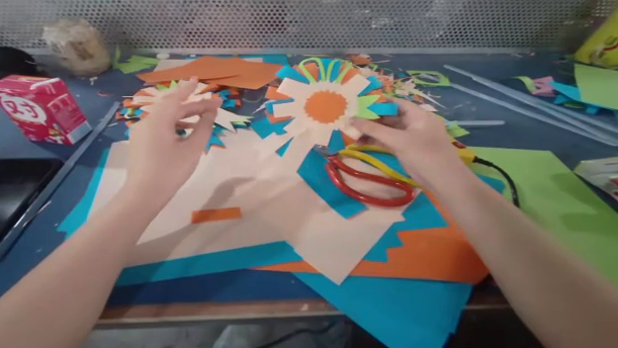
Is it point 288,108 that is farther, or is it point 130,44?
point 130,44

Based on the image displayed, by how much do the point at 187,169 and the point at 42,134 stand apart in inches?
10.24

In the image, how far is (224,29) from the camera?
0.65m

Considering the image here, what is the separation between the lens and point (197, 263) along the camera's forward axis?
0.29 m

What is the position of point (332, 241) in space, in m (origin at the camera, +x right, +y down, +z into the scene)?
(0.019, 0.077, 0.317)

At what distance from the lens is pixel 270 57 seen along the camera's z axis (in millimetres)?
606

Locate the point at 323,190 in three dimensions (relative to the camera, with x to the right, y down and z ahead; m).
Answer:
(0.014, 0.021, 0.358)

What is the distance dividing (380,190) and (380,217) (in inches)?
1.53

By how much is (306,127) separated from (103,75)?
1.517 feet

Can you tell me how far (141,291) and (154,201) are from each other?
94 millimetres

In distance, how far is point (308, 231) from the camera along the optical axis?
0.32 metres

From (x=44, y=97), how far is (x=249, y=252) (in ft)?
1.02

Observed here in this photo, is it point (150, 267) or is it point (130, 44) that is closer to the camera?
point (150, 267)

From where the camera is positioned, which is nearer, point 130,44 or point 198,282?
point 198,282

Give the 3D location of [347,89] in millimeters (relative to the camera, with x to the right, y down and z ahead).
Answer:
(37, -106, 296)

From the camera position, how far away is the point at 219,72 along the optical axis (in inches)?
21.23

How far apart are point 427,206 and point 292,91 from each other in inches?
8.08

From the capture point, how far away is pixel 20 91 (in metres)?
0.30

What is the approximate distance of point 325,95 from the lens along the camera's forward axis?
0.30 metres

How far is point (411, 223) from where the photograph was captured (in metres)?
0.34

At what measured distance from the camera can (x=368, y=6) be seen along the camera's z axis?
75.8 centimetres
